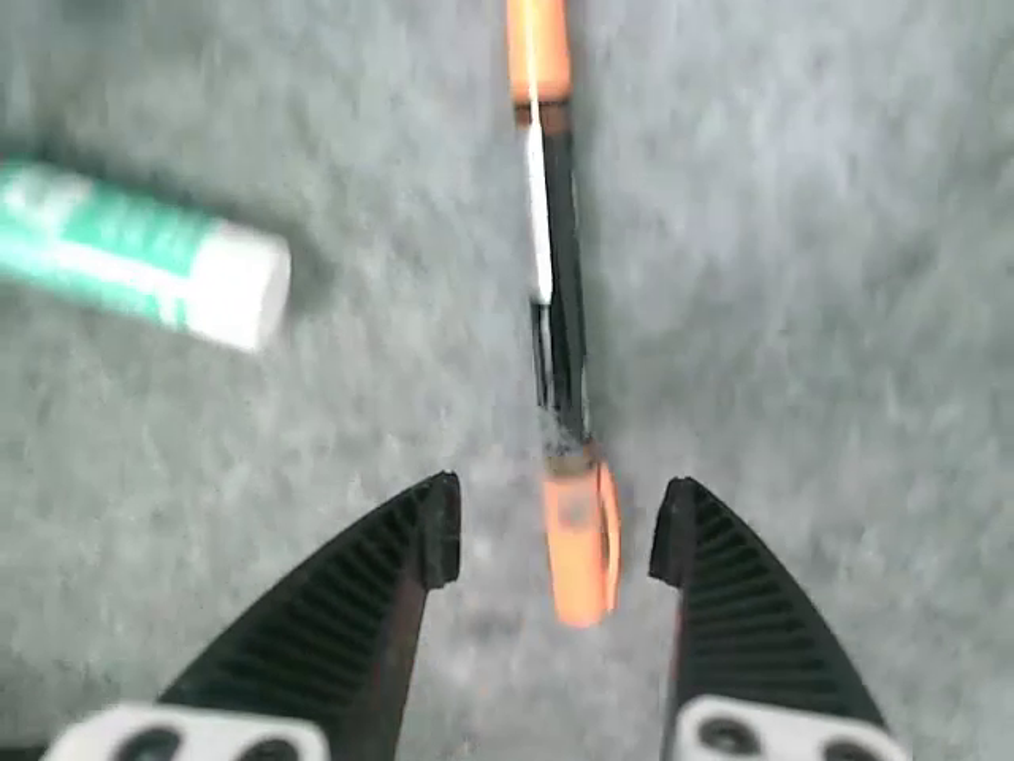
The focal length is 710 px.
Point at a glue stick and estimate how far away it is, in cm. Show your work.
Location: (152, 270)
Edges: (119, 311), (155, 198)
Apparent size = √((155 - 119)² + (311 - 198)²) = 119 px
Real size ≈ 2.2 cm
Distance from the camera = focal length × real size / apparent size = 710 × 2.2 / 119 = 13.1 cm
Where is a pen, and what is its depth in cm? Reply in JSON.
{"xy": [556, 316], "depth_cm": 14.2}
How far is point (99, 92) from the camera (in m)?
0.133
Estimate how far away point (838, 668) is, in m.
0.085
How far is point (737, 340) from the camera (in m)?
0.152
